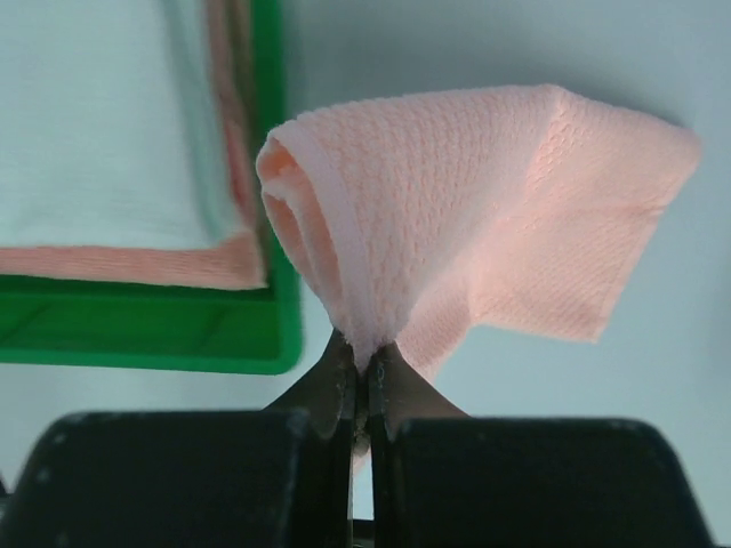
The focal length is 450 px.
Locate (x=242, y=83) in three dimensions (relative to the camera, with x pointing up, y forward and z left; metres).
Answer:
(0.089, 0.203, 0.058)

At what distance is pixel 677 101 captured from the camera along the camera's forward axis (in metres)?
0.24

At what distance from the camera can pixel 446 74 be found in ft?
0.79

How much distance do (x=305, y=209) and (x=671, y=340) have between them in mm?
294

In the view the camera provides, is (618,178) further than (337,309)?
Yes

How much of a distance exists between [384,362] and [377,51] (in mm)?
194

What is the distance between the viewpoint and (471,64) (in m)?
0.24

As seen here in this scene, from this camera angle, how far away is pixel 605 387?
1.047ft

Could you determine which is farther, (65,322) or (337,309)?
(65,322)

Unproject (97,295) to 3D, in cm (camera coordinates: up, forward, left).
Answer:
(-1.2, 29.2, 17.9)

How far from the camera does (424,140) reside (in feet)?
0.45

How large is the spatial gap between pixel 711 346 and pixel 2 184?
422mm

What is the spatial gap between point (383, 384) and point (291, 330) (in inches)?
6.36

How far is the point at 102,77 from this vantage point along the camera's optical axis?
0.590 ft

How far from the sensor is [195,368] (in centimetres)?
25.1

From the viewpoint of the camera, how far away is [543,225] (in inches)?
9.49

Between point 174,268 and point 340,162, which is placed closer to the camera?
point 340,162

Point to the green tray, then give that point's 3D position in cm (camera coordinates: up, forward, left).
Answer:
(150, 336), at (-3.5, 26.1, 12.9)
